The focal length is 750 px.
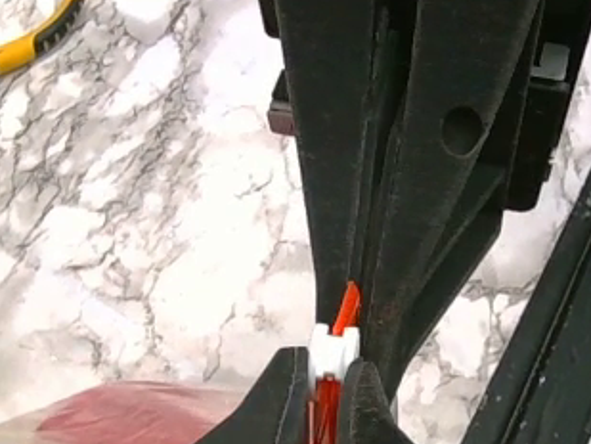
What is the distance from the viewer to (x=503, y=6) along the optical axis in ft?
0.422

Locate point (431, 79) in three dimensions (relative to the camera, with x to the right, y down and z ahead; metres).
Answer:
(0.025, -0.026, 0.140)

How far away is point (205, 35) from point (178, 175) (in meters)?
0.112

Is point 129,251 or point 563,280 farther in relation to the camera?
point 563,280

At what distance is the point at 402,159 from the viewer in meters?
0.148

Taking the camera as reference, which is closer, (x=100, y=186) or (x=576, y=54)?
(x=576, y=54)

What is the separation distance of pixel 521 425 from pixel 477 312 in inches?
3.07

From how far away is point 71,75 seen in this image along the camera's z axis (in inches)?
18.96

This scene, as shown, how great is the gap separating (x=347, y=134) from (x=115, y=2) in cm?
40.8

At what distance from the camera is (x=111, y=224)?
1.454 feet

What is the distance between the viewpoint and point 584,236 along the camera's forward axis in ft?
1.773

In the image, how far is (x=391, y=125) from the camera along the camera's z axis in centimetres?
15.3

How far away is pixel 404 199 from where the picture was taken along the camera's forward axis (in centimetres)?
15.1

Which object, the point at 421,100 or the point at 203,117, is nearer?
the point at 421,100

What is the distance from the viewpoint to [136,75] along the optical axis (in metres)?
0.495

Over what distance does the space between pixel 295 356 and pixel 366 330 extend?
0.022m

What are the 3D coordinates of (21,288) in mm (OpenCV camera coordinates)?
(-147, 36, 413)

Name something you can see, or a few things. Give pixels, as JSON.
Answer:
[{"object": "small white slider", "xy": [333, 358]}]
